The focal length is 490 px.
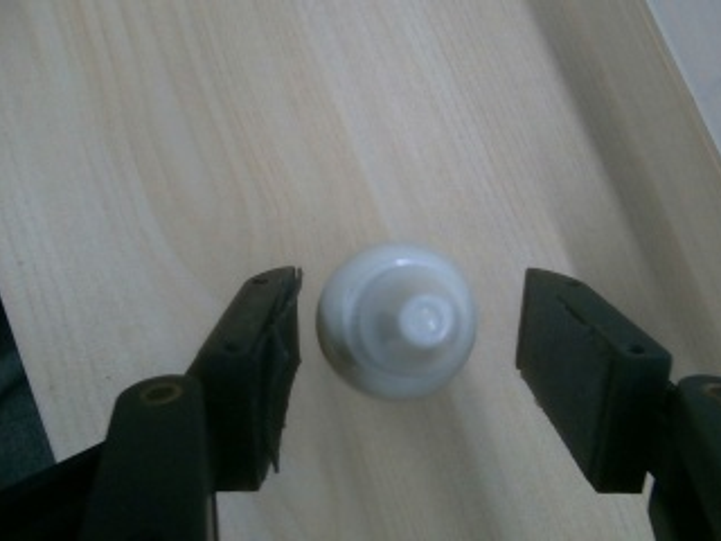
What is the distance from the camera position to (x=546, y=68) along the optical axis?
0.148 m

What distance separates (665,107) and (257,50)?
0.410ft

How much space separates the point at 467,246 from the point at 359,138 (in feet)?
0.148

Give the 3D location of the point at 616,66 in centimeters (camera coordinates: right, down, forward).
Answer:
(7.8, -6.2, 14.8)

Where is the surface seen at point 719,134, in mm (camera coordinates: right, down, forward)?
(110, -42, 148)

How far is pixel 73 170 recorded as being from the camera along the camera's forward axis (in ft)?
0.467

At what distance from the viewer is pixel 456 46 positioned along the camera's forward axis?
0.148 m

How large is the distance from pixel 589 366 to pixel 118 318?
0.123 meters

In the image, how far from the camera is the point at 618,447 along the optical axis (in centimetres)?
7.2

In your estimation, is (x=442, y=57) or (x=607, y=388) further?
(x=442, y=57)

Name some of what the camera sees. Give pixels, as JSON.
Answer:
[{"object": "small white bottle", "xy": [395, 321]}]

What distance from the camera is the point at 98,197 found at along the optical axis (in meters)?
0.142

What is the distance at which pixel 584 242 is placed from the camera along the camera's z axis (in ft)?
0.472

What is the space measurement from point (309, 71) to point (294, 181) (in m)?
0.034

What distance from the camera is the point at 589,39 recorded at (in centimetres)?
14.9

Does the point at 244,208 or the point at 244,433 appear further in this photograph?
the point at 244,208

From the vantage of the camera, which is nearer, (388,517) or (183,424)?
(183,424)

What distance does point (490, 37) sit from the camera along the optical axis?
0.148 meters
